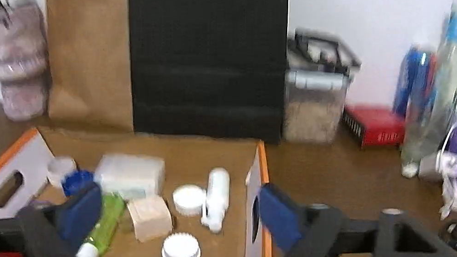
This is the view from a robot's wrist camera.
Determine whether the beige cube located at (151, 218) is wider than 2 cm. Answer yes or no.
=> Yes
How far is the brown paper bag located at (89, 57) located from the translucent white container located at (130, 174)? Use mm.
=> It's about 287 mm.
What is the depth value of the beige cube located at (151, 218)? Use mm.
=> About 362 mm.
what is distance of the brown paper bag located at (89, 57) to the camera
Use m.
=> 0.626 m from the camera.
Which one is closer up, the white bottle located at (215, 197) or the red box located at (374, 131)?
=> The white bottle is in front.
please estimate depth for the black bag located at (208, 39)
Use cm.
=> About 52.1 cm from the camera.
